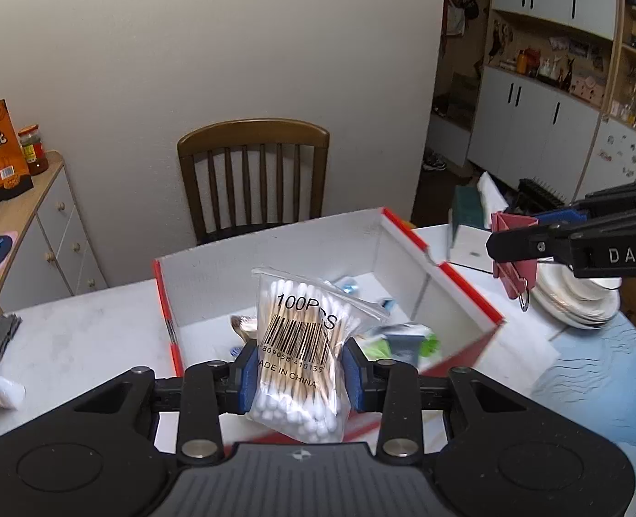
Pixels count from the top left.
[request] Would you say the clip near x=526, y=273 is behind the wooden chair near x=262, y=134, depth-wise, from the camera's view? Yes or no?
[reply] No.
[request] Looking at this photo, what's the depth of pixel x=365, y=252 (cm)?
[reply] 46 cm.
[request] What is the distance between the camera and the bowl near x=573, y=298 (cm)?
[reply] 42 cm.
